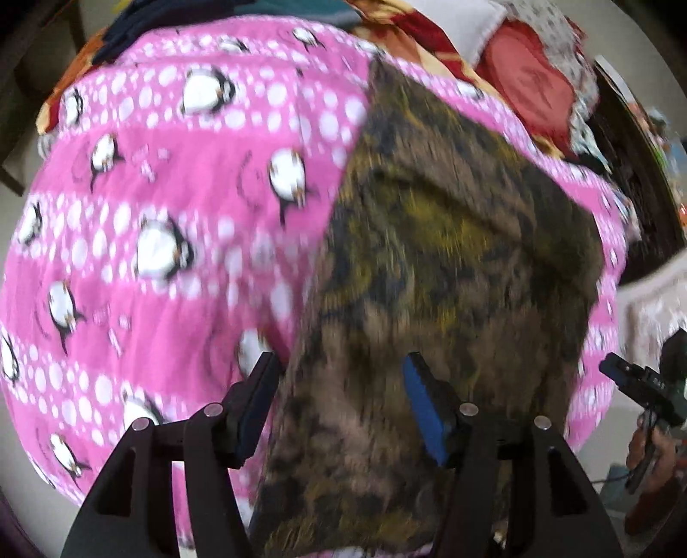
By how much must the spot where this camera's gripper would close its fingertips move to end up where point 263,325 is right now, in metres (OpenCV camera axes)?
(-0.053, -0.009, 0.044)

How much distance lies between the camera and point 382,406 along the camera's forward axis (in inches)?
6.81

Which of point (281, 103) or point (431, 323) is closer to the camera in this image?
point (281, 103)

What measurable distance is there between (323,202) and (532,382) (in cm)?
31.2

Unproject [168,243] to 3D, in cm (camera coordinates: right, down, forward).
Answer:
(-12.6, -3.3, 16.1)

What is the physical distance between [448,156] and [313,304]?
159mm

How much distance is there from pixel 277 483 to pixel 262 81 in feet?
1.01

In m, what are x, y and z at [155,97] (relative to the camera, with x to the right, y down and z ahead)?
(-0.162, -0.166, 0.139)

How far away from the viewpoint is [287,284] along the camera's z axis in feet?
0.60

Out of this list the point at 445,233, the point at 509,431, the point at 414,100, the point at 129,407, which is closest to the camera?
the point at 509,431

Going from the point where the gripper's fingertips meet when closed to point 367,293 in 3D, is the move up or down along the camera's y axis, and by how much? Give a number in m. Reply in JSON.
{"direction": "up", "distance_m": 0.031}

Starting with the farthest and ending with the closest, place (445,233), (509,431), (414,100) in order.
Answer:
(445,233), (414,100), (509,431)

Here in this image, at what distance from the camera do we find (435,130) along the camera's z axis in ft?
0.59

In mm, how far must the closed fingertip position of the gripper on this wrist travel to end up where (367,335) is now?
50

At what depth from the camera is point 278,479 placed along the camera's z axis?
0.15 meters

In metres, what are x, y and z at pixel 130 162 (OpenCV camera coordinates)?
(-0.176, -0.105, 0.149)

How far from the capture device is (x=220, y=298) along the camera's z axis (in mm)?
171

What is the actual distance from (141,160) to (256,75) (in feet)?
0.39

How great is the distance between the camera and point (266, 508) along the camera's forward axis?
137 millimetres

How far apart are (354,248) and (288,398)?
11.2 centimetres

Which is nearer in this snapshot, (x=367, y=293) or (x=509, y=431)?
(x=509, y=431)

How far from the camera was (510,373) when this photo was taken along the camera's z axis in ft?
0.80

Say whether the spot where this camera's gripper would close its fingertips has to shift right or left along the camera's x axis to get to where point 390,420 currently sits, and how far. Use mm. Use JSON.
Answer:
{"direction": "right", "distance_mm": 37}

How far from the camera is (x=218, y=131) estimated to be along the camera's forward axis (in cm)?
16.9

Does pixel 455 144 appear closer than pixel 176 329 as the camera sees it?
No

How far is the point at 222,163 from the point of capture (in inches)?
6.81

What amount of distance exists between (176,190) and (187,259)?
0.182 feet
